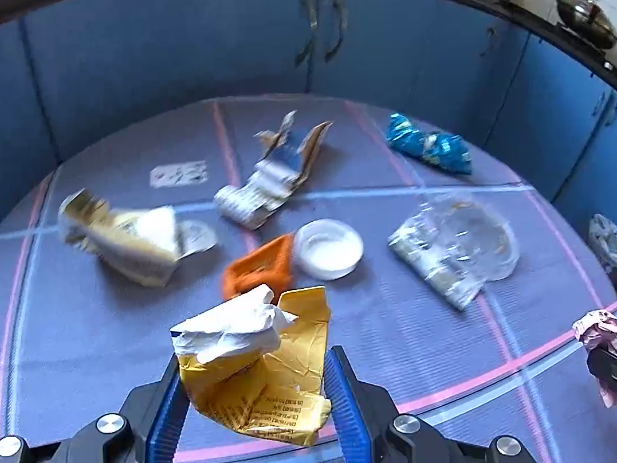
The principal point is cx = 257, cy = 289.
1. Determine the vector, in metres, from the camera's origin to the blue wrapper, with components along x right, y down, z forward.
[0.158, -0.118, 0.286]
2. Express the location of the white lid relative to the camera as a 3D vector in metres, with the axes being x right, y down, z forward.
[0.045, -0.017, 0.224]
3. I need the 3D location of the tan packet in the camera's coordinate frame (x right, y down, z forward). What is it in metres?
[-0.076, -0.020, 0.188]
